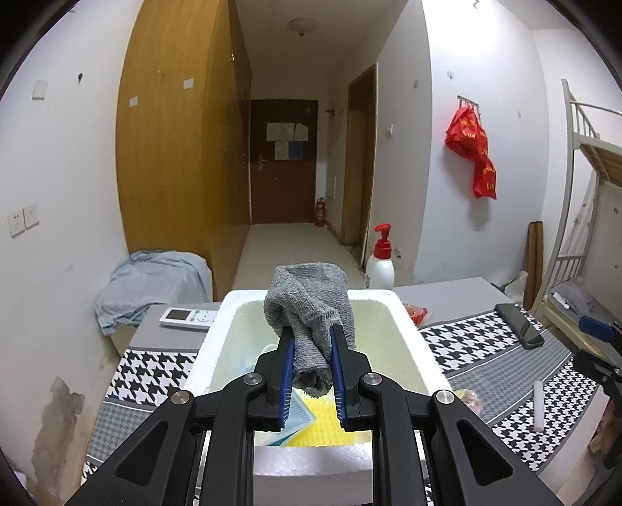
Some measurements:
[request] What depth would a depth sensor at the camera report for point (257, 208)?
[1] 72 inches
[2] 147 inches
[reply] 2
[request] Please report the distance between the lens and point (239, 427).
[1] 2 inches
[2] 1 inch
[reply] 1
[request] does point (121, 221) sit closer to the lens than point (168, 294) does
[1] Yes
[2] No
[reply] 2
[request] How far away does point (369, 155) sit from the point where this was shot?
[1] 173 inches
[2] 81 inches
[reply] 2
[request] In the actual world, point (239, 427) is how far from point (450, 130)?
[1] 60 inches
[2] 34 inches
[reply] 1
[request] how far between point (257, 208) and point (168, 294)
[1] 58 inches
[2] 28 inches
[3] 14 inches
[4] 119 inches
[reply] 4
